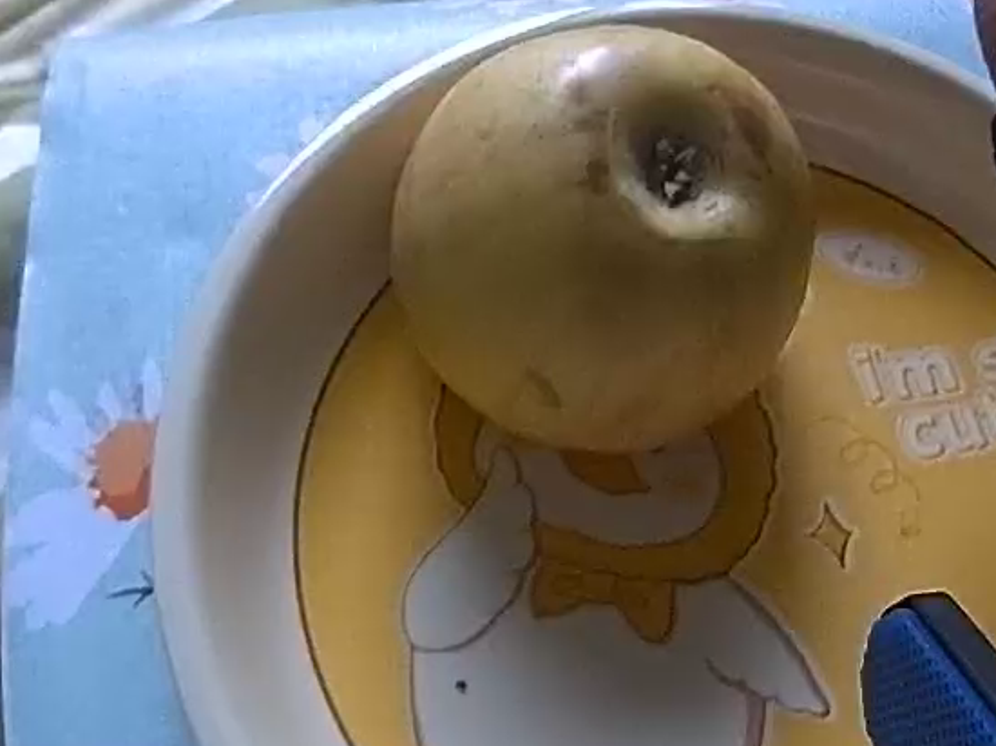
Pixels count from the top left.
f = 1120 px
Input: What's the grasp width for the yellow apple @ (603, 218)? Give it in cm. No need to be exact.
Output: 7 centimetres
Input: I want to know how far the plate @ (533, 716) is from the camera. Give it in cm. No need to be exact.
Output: 17 centimetres
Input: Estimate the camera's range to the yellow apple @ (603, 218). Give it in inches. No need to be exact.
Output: 6 inches
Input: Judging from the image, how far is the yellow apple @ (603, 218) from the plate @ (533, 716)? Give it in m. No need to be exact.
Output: 0.08 metres
